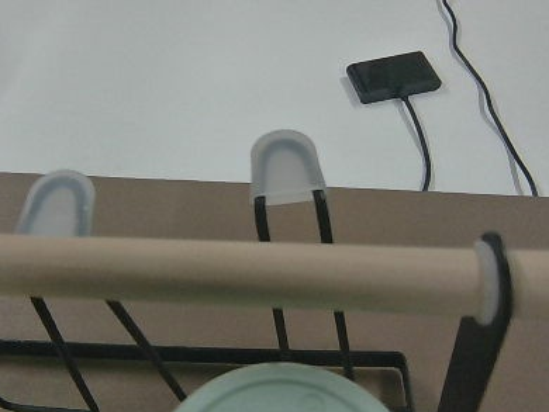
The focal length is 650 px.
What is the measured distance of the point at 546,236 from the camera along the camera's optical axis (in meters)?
0.355

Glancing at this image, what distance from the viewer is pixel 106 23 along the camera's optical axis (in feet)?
2.259

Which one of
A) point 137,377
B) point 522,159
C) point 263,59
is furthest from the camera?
point 263,59

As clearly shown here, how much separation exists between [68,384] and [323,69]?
400 millimetres

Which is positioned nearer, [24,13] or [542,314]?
[542,314]

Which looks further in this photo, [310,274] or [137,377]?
[137,377]

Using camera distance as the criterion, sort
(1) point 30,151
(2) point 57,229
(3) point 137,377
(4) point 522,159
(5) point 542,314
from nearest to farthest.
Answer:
(5) point 542,314
(2) point 57,229
(3) point 137,377
(4) point 522,159
(1) point 30,151

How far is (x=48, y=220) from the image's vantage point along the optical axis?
17.5 cm

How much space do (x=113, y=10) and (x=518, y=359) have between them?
0.563 metres

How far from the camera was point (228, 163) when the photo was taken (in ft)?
1.787

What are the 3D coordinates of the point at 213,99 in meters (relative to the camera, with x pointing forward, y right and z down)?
(0.597, -0.057, -0.099)

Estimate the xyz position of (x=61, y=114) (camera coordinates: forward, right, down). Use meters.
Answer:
(0.596, -0.199, -0.085)

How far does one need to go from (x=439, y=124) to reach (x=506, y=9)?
0.188 meters

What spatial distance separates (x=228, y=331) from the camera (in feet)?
1.075

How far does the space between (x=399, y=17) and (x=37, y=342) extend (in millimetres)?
496

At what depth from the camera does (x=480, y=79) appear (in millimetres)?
598

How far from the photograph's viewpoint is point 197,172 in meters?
0.541

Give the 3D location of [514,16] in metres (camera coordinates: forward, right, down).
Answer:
(0.655, 0.239, -0.190)

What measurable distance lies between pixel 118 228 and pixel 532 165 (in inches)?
13.18

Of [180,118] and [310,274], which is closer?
[310,274]

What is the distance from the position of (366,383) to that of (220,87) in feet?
1.210

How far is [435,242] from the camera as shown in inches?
14.00

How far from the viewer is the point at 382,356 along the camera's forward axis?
0.306 meters
